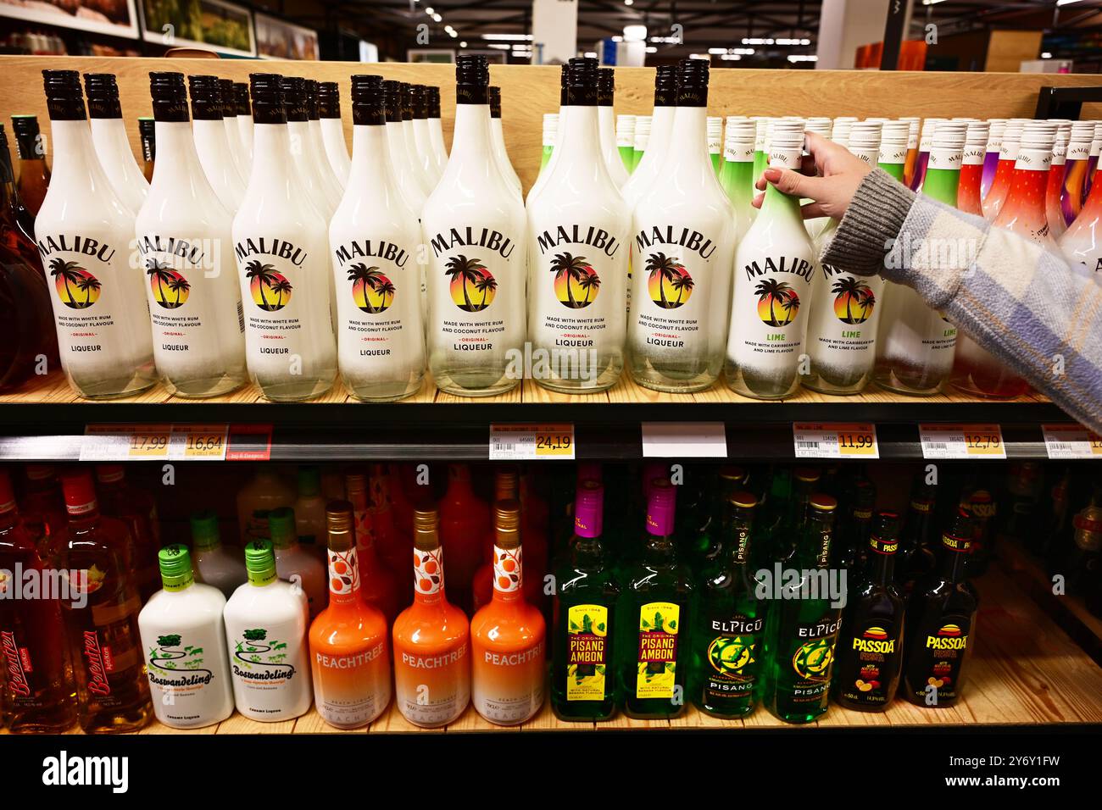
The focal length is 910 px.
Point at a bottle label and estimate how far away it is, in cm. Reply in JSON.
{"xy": [657, 651], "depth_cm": 99.5}
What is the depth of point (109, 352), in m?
0.841
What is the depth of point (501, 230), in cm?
81.6
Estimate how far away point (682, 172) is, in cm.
82.2
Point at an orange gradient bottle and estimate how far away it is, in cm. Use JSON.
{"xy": [508, 633], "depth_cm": 98.1}
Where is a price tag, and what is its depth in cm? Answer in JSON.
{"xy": [962, 441], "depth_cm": 87.7}
